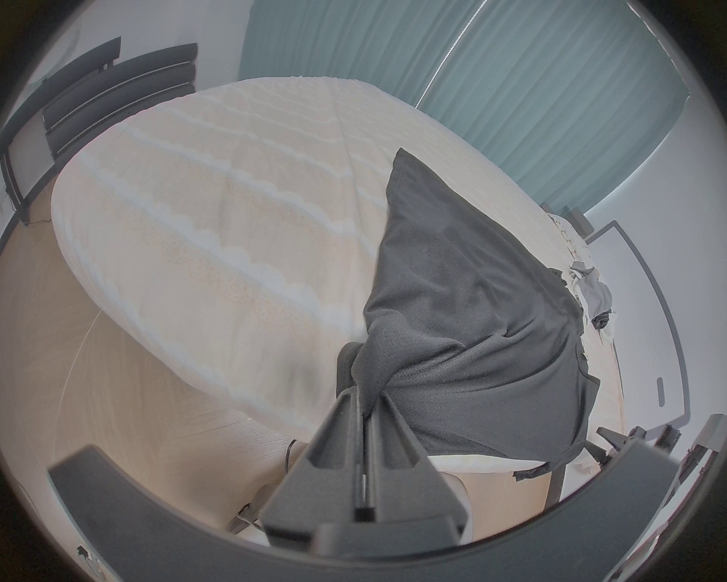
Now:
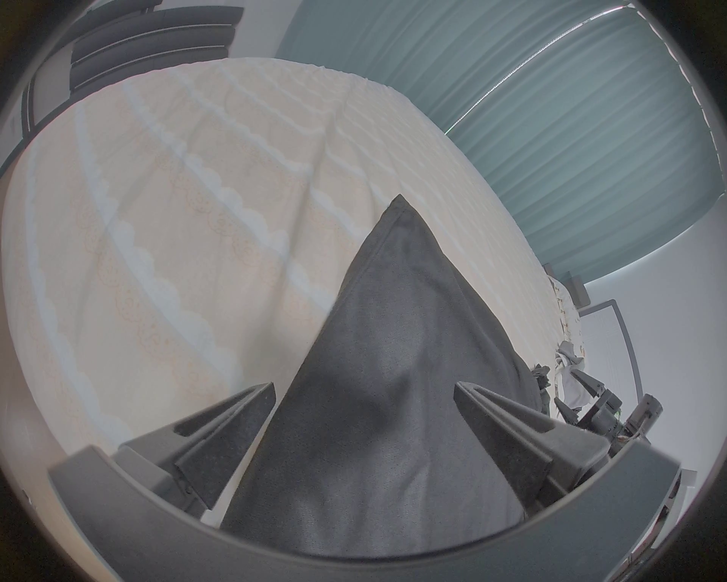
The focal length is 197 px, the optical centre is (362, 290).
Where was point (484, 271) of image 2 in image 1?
[479, 197]
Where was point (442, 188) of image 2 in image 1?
[428, 147]
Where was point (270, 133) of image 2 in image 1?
[304, 125]
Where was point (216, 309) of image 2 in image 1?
[324, 204]
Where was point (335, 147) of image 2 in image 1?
[347, 129]
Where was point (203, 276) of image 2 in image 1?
[310, 191]
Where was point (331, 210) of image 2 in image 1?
[364, 161]
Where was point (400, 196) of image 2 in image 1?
[400, 148]
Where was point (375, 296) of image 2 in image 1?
[409, 199]
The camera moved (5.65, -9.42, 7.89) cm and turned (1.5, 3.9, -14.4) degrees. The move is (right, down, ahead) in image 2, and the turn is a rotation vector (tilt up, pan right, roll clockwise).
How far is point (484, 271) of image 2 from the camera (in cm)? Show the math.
Same point in image 1: (479, 197)
Lens distortion: too large to triangulate
Estimated depth: about 31.9 cm
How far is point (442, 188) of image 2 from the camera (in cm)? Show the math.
Same point in image 1: (428, 147)
Lens distortion: too large to triangulate
Estimated depth: about 36.4 cm
